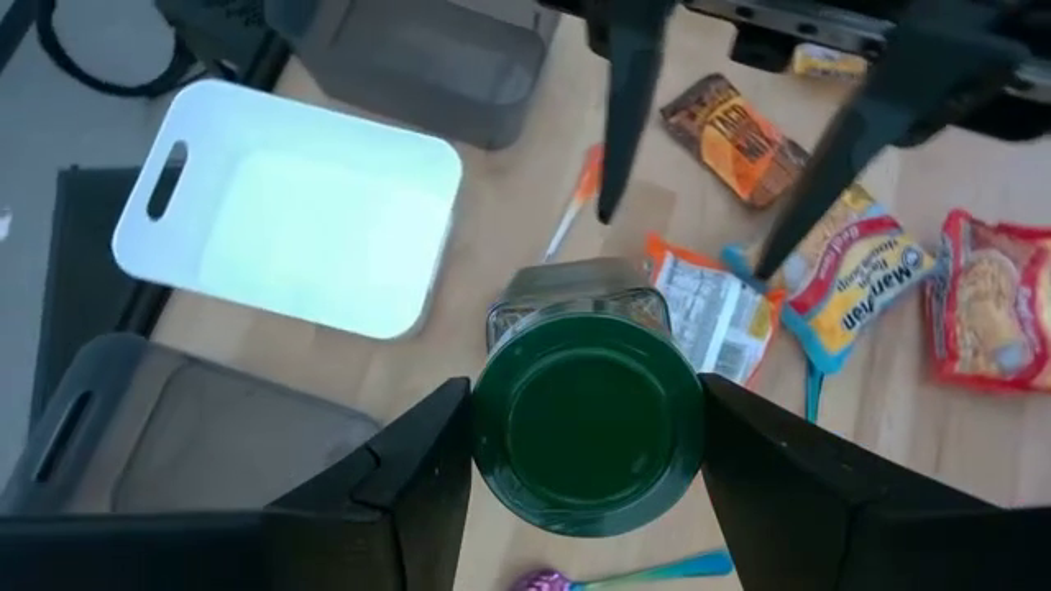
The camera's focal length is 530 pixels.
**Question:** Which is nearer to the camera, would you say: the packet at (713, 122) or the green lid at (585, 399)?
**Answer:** Should be the green lid.

